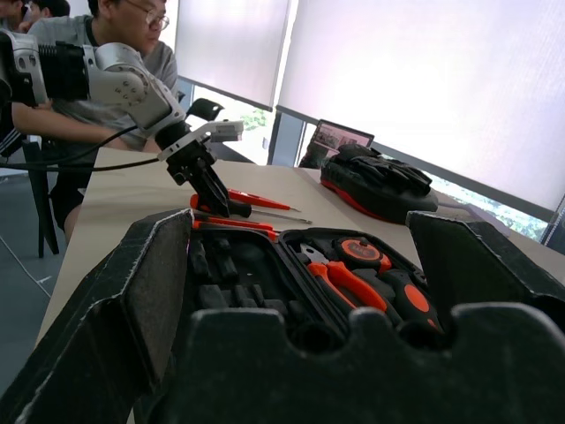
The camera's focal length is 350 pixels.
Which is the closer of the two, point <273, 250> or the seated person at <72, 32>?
point <273, 250>

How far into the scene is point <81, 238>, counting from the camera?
roughly 0.360 m

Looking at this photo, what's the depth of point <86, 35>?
roughly 0.924 m

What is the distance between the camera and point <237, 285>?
roughly 0.299 m

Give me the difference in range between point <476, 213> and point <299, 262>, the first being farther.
roughly 0.362 m

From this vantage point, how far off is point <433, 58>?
roughly 1.034 m

